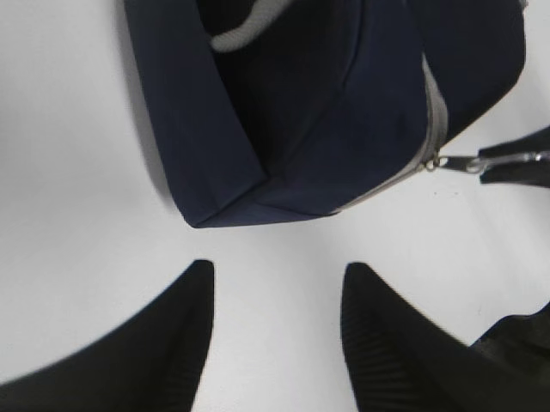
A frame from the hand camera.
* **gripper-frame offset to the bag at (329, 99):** 21 mm right, 44 mm up, 86 mm forward
